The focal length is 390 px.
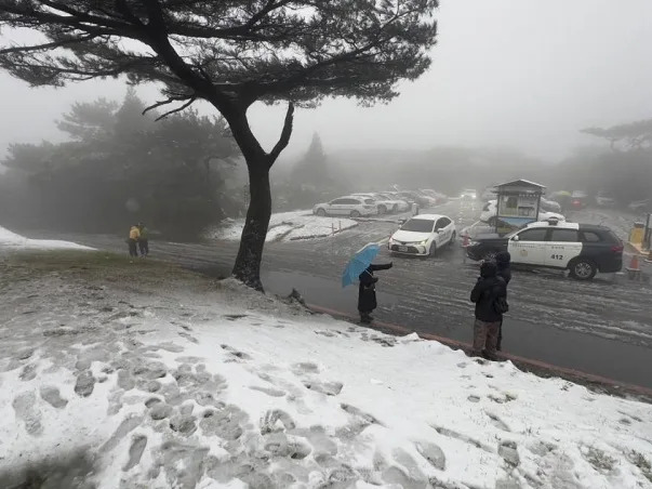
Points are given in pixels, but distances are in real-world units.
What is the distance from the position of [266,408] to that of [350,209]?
916 inches

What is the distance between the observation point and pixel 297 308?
26.4ft

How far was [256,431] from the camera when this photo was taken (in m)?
2.97

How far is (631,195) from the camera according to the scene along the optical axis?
42.0 m

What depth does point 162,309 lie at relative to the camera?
6180mm

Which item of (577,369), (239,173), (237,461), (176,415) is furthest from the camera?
(239,173)

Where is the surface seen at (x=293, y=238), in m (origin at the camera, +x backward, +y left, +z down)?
(-19.45, 1.59, -0.30)

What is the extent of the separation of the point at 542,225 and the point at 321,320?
8.18 metres

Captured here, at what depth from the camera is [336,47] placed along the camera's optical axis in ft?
27.7

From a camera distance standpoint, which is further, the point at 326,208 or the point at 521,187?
the point at 326,208

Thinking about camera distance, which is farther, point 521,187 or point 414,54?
point 521,187

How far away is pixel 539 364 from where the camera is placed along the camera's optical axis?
602 cm

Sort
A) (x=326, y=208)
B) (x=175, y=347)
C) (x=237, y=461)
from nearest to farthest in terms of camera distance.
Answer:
(x=237, y=461) < (x=175, y=347) < (x=326, y=208)

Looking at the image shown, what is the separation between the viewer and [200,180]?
27.8 metres

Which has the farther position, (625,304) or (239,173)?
(239,173)

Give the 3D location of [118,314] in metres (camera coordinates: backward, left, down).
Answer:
(-5.63, 2.94, 0.99)

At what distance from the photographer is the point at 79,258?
1076 centimetres

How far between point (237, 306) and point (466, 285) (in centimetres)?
656

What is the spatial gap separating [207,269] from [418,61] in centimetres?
928

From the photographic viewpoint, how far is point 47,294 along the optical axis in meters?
6.54

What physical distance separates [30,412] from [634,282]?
13349mm

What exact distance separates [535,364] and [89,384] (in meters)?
6.04

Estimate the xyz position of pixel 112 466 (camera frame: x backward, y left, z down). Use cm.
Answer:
(-279, 149, 156)
